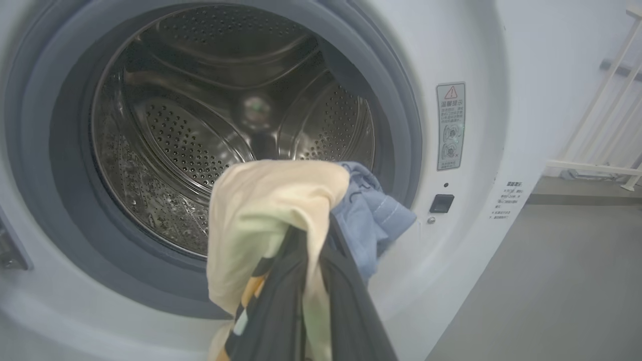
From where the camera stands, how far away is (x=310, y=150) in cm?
60.2

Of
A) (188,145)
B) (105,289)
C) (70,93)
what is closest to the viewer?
(70,93)

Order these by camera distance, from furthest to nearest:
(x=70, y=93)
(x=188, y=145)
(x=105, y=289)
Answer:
1. (x=188, y=145)
2. (x=105, y=289)
3. (x=70, y=93)

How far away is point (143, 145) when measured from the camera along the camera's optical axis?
1.693 ft

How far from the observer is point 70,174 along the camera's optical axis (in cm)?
19.5

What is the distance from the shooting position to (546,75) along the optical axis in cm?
19.2

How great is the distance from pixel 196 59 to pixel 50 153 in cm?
35.9

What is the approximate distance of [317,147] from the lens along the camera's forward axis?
23.72 inches

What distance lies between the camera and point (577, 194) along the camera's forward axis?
1.361 metres

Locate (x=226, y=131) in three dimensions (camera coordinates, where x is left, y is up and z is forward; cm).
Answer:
(20.3, 12.9, 53.3)

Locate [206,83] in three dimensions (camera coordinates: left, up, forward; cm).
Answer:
(22.2, 20.9, 47.3)

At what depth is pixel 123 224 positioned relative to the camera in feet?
0.886

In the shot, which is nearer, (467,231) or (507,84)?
(507,84)

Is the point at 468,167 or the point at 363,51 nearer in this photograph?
the point at 363,51

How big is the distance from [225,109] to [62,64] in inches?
14.80

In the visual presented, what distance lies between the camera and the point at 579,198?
4.467ft

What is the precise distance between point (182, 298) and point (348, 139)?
47.5 cm

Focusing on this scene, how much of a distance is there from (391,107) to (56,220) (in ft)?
0.933

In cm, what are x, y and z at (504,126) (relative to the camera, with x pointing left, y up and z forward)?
(-16.0, 5.6, 21.0)

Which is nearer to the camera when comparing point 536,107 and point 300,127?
point 536,107

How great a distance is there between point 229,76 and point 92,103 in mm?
294

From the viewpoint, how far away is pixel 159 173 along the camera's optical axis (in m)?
0.525

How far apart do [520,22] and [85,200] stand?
1.258 feet
